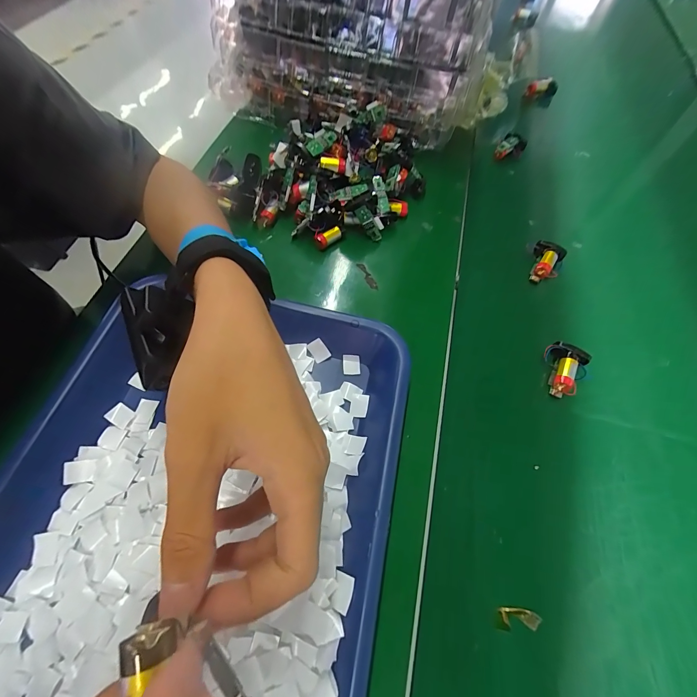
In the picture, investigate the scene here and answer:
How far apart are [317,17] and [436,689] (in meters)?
0.59

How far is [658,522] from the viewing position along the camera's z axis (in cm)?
26.6

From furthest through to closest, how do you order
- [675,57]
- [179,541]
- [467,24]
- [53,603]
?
[675,57] > [467,24] > [53,603] > [179,541]

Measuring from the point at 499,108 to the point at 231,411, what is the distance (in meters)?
0.62

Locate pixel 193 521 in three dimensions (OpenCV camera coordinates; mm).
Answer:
(-59, 66, 129)

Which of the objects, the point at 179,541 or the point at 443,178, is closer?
the point at 179,541

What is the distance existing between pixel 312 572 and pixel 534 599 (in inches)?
7.69

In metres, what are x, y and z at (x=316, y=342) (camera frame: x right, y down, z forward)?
(-0.029, -0.005, 0.303)

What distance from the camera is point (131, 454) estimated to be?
0.25 meters

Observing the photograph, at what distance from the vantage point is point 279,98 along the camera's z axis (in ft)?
1.44

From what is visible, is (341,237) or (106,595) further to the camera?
(341,237)

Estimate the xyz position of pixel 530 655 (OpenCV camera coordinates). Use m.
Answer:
(0.121, 0.204, 0.223)

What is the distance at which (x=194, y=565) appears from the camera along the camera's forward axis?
0.13 m

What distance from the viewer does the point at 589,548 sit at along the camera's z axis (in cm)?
25.4

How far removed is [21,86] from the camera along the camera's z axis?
0.595 ft

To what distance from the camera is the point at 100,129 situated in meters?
0.23

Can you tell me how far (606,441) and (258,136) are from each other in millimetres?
566

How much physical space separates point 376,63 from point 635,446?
467 millimetres

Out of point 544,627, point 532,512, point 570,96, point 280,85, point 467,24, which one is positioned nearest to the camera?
point 544,627

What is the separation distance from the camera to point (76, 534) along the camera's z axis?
225 millimetres

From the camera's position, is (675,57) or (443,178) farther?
(675,57)

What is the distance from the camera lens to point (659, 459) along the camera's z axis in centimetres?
28.9

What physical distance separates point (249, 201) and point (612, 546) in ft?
1.49
